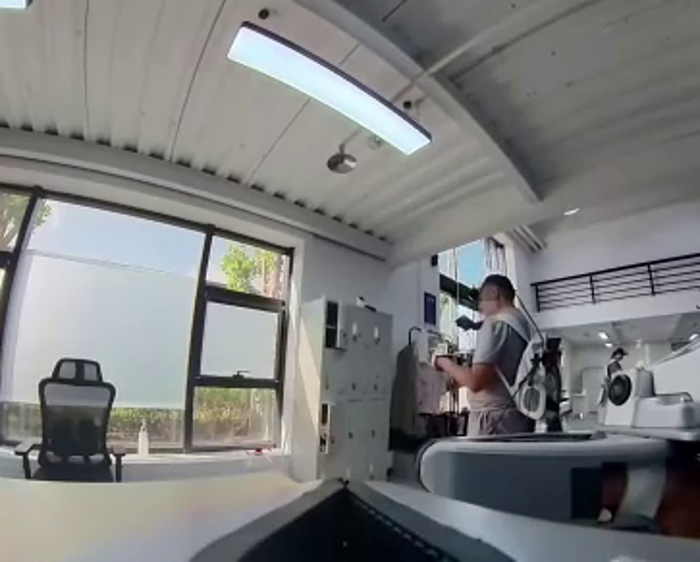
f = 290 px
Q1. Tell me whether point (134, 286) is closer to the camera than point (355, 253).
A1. yes

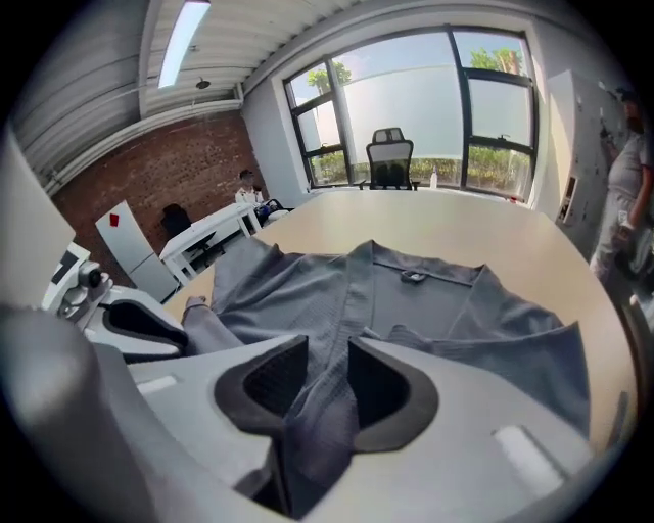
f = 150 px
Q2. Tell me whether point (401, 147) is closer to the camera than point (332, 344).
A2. no

